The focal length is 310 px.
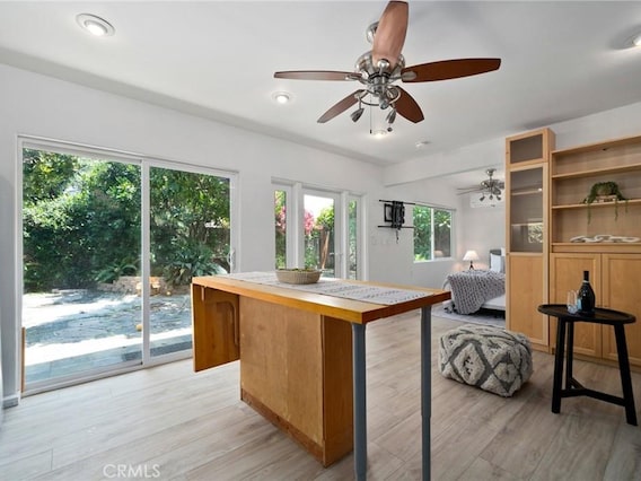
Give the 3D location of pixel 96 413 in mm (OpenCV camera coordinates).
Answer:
(-1535, 1190, 2136)

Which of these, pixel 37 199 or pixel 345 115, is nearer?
pixel 37 199

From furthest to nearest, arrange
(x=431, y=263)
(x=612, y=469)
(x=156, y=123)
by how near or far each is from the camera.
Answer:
(x=431, y=263), (x=156, y=123), (x=612, y=469)

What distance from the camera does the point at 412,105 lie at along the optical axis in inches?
80.8

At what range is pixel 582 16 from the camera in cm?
177

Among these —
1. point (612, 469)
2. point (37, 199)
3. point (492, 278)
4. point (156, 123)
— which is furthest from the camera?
point (492, 278)

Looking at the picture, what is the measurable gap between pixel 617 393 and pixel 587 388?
1.02ft

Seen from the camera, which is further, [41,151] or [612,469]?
[41,151]

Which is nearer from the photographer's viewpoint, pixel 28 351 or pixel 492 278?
pixel 28 351

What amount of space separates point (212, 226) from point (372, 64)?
2.45 meters

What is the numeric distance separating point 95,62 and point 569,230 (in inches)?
182

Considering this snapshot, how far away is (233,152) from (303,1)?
2.02 m

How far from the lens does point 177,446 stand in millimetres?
1783

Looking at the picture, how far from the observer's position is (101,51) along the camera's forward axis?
2128 mm

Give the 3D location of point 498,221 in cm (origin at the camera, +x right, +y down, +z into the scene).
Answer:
(412, -43, 705)

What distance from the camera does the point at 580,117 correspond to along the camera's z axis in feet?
10.5

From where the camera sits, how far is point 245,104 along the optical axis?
115 inches

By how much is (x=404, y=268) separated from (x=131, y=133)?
14.9 feet

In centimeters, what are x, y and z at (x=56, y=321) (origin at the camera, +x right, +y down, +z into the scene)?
(-221, 68, 262)

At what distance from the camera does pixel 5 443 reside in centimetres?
183

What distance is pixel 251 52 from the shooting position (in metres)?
2.13

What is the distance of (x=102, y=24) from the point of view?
1.86 m

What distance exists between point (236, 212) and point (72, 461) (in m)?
2.44
